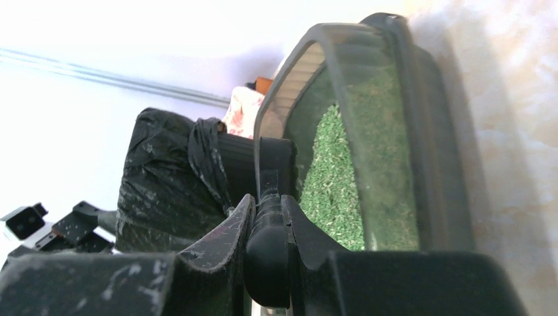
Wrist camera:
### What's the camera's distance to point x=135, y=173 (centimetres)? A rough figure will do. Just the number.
37

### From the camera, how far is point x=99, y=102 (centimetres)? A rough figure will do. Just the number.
93

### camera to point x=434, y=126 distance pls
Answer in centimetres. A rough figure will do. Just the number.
21

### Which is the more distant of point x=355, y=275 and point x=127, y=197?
point x=127, y=197

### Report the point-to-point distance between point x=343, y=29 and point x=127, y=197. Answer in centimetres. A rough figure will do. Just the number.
32

